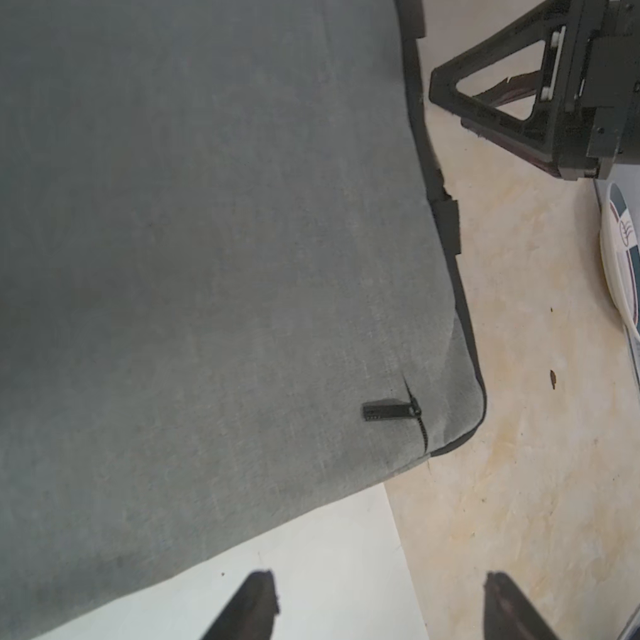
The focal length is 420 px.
After spinning the image half a turn, is the grey bag near column 76, row 239 on the right-hand side? Return JSON.
Answer:
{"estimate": "yes"}
If this picture were projected onto a screen, which side would the grey bag near column 76, row 239 be on for the audience in front: left or right? Return JSON.
Answer:
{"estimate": "left"}
If arms enter from the left and right edges of the photo and the nearer arm always does the grasp, should the right arm take the white laptop near column 173, row 637? Return JSON.
Answer:
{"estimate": "no"}
